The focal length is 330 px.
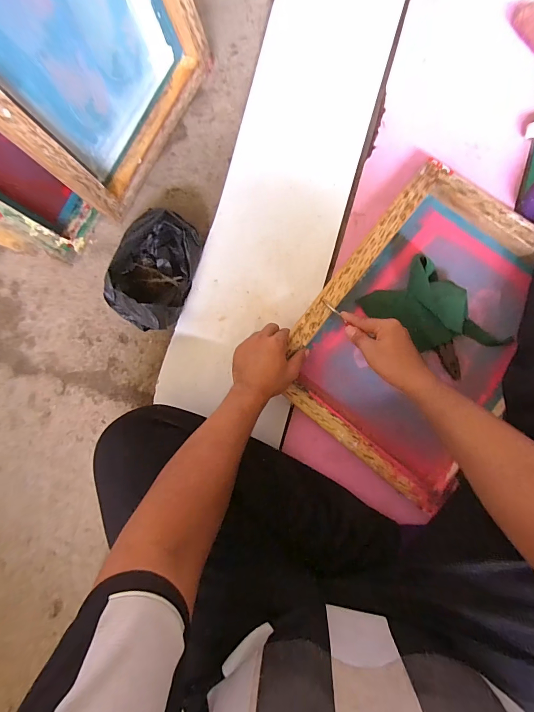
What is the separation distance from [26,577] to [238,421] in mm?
534

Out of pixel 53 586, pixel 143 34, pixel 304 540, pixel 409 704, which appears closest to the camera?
pixel 409 704

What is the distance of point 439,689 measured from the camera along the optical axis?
0.273m

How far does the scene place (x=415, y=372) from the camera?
423 millimetres

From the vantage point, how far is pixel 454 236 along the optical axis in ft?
1.872

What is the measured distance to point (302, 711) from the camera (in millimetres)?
257

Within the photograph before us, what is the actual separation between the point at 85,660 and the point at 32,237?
569mm

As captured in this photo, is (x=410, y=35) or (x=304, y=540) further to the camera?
(x=410, y=35)

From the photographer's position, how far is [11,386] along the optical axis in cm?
62.8

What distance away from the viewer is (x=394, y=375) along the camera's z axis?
44.6 cm

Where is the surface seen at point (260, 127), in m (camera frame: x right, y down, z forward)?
(-0.012, -0.415, 0.609)

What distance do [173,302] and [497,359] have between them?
1.789 ft

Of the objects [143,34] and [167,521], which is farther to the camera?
[143,34]

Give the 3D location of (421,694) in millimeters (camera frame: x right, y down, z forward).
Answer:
(123, 270, 267)

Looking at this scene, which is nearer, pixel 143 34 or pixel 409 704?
pixel 409 704

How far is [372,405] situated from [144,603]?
0.429 metres

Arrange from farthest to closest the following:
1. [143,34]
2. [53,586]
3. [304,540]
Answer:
[53,586] → [143,34] → [304,540]

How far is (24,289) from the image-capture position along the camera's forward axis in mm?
646

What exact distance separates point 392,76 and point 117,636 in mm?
847

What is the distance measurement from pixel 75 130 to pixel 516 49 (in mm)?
746

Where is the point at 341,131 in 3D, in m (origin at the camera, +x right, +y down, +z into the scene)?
(0.135, -0.407, 0.608)

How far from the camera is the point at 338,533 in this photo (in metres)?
0.492

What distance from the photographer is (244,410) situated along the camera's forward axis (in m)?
0.452
